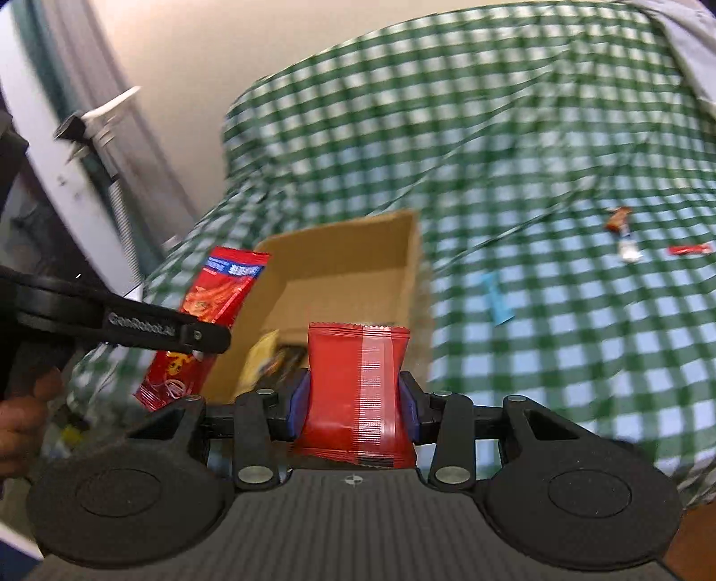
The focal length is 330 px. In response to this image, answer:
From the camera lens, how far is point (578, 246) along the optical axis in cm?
46.0

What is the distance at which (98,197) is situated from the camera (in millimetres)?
801

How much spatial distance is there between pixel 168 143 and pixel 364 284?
37.79 inches

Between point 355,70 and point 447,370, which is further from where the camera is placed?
point 355,70

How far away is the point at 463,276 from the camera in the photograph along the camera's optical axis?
1.694 ft

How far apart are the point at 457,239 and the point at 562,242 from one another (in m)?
0.195

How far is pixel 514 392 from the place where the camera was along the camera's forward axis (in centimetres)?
33.6

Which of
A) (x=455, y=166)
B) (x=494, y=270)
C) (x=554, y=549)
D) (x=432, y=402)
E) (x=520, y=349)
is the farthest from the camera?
(x=455, y=166)

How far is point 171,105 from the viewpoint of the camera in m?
0.860

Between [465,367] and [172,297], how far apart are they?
1.509ft

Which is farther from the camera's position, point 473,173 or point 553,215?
point 473,173

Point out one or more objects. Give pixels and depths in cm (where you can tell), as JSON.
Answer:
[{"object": "printed packet", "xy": [215, 304]}, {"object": "box", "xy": [344, 258], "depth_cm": 56.4}, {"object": "plain red packet", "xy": [358, 383], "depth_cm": 12.6}]

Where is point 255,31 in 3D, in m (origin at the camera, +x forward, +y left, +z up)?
(0.663, 0.270, 0.727)

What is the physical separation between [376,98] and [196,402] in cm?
72.6

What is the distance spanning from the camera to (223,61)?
0.737 metres

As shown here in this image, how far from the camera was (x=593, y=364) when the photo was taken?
31.1cm

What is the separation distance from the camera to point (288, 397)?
0.333 feet

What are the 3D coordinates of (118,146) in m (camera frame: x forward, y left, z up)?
(0.722, 0.690, 0.447)
